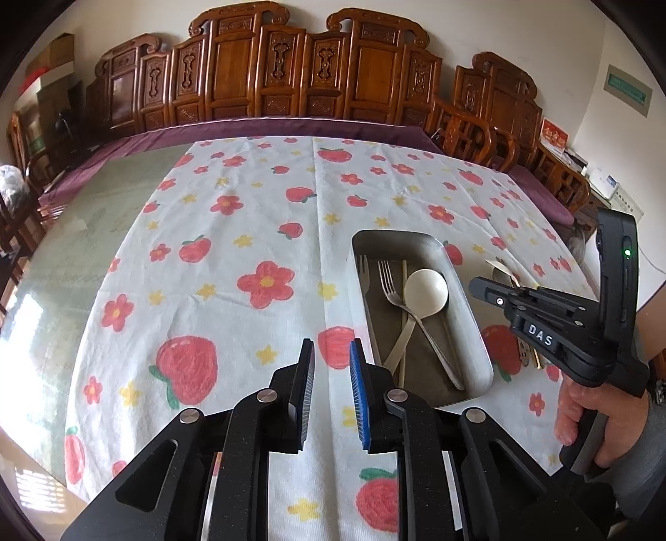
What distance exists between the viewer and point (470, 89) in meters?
0.954

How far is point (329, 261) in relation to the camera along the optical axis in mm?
336

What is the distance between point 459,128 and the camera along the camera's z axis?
845mm

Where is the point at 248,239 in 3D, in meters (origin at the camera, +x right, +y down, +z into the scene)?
(-0.119, -0.063, 0.346)

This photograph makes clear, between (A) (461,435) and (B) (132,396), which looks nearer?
(A) (461,435)

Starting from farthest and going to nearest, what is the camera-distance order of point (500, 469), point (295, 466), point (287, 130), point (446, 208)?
point (287, 130) → point (446, 208) → point (295, 466) → point (500, 469)

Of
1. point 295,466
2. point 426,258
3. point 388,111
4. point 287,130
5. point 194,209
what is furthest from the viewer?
point 388,111

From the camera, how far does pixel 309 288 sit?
1.004ft

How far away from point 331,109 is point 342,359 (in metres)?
1.231

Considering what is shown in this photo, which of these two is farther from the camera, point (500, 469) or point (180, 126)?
point (180, 126)

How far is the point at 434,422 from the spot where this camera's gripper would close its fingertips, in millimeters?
74

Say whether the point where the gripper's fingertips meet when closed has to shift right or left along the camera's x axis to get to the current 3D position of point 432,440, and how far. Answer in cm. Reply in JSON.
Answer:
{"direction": "right", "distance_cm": 2.8}

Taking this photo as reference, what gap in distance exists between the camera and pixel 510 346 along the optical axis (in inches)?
11.15

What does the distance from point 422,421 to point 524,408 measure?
0.973 feet

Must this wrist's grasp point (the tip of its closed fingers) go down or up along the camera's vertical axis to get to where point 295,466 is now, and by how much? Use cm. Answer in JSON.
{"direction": "down", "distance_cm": 12.9}

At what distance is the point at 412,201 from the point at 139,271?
480 millimetres

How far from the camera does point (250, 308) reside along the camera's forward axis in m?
0.280

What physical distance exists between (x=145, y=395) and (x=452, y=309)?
359 millimetres

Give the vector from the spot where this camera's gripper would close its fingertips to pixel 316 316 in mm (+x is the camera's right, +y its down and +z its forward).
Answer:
(-18, 3, 153)

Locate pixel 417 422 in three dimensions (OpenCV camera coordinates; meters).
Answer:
(0.025, 0.041, 0.065)

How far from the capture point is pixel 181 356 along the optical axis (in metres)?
0.232

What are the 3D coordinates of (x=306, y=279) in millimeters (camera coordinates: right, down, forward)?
(-31, -5, 314)

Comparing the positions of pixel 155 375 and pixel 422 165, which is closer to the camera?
pixel 155 375

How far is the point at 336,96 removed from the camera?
3.310 feet

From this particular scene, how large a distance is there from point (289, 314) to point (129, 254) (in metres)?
0.281

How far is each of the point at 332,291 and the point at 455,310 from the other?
5.86 inches

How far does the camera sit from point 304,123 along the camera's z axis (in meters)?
0.968
